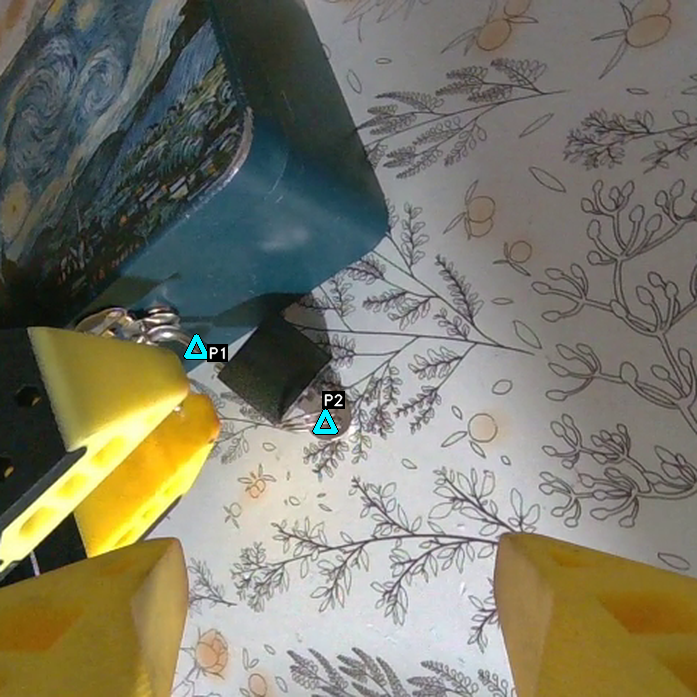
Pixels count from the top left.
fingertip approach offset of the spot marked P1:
11.6 centimeters.
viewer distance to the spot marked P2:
20.8 centimeters.
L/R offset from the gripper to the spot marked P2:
0.3 centimeters to the left.
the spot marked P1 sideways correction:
4.9 centimeters to the left.
